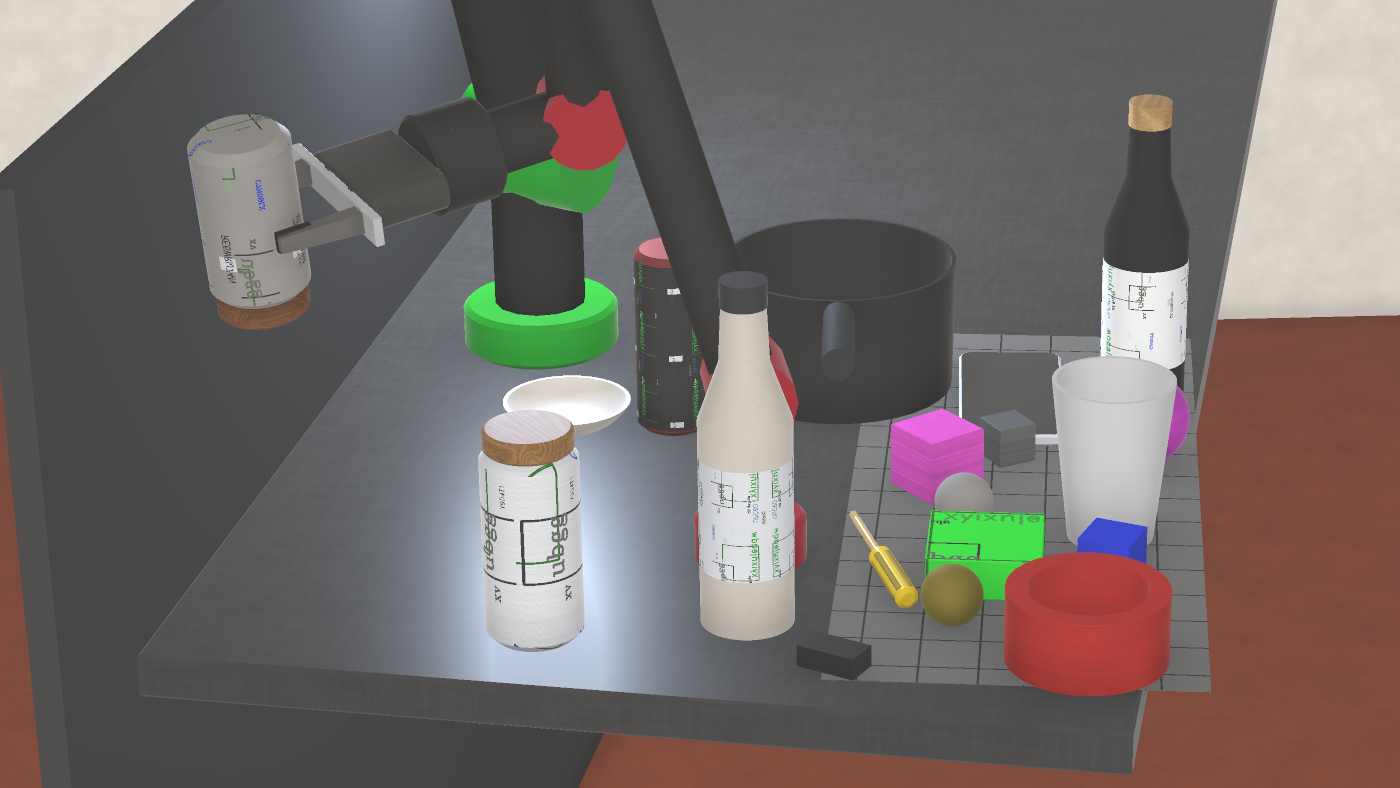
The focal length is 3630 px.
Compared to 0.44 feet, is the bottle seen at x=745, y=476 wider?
no
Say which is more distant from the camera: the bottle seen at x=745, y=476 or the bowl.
It would be the bowl.
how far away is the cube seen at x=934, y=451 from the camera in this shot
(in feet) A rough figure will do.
About 8 feet.
